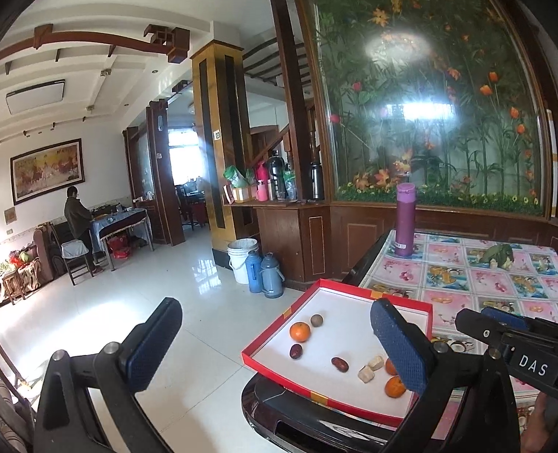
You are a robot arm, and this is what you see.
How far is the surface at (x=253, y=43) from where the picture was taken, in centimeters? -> 242.6
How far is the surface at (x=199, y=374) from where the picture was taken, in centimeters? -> 103.4
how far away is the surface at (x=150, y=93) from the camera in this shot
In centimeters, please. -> 280.6
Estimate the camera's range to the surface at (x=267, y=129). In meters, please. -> 5.483
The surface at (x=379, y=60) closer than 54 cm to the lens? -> No
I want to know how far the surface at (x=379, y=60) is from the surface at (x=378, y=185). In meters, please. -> 0.944
